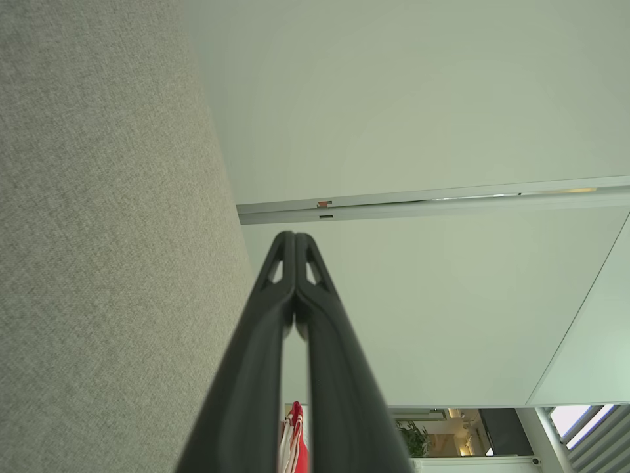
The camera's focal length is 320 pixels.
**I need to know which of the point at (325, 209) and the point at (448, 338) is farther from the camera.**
The point at (448, 338) lies farther out.

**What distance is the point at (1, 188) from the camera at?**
Maybe 110 mm.

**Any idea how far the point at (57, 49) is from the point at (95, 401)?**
Just about 178 mm.

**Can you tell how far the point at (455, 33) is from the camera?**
The depth is 517 mm.

